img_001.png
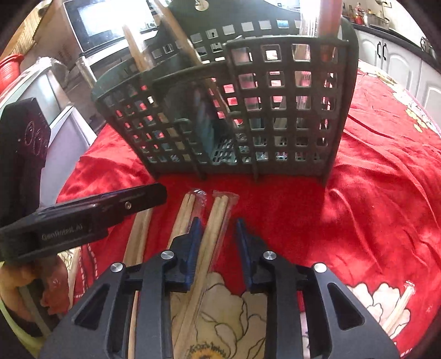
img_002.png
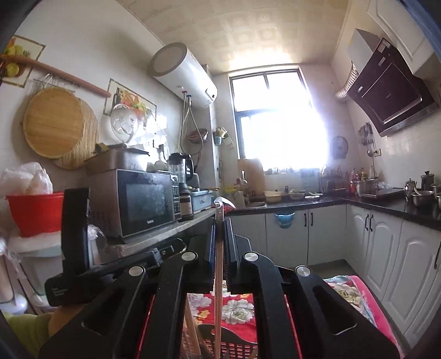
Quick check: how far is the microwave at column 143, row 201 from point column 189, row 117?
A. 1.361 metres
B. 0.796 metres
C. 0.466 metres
A
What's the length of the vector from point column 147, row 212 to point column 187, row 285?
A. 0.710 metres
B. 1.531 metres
A
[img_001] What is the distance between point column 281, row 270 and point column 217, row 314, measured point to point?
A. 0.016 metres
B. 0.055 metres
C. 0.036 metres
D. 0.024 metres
B
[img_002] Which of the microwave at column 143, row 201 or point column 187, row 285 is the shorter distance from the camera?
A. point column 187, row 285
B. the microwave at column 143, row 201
A
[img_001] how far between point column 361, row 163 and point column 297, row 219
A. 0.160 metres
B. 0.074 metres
B
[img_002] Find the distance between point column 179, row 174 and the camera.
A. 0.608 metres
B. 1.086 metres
B
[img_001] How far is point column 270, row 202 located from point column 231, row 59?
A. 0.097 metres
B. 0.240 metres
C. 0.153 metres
A
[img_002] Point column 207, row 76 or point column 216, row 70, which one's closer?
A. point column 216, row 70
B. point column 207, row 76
B
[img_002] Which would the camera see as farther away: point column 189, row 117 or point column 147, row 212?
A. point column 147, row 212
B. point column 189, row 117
B
